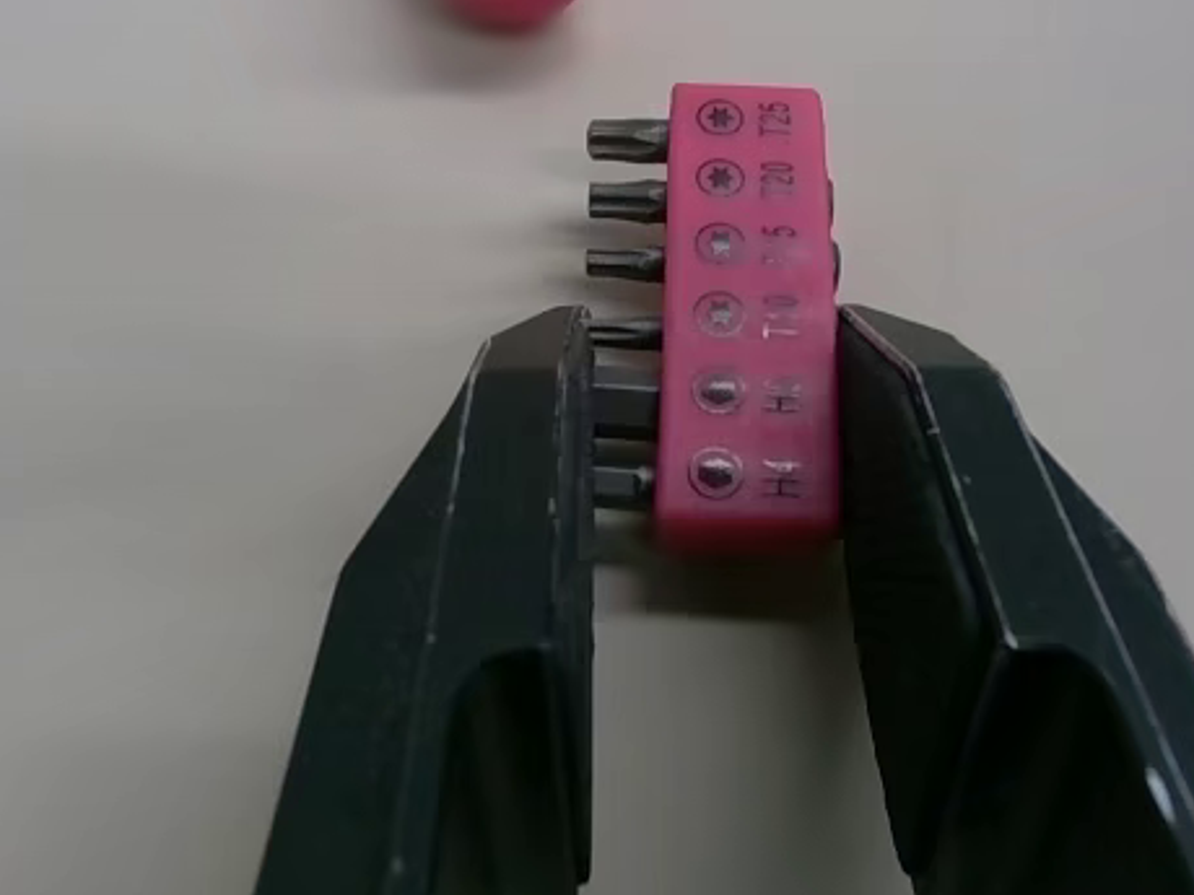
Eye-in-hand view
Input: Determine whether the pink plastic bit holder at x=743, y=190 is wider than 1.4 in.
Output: no
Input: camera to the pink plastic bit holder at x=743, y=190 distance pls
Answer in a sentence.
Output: From the lens, the pink plastic bit holder at x=743, y=190 is about 9.8 cm away.
